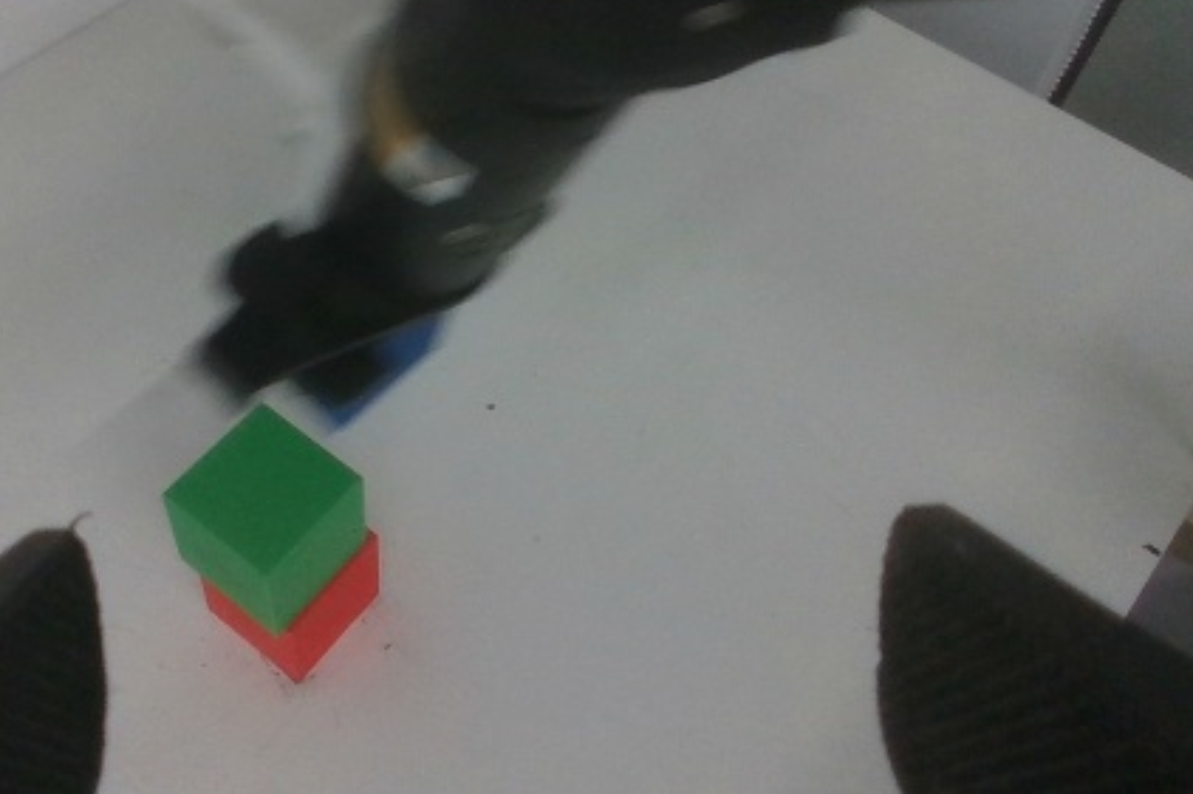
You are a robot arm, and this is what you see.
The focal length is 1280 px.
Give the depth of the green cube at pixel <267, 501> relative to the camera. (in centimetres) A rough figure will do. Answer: Approx. 44 cm.
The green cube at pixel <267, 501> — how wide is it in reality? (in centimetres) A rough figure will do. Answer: Approx. 7 cm.
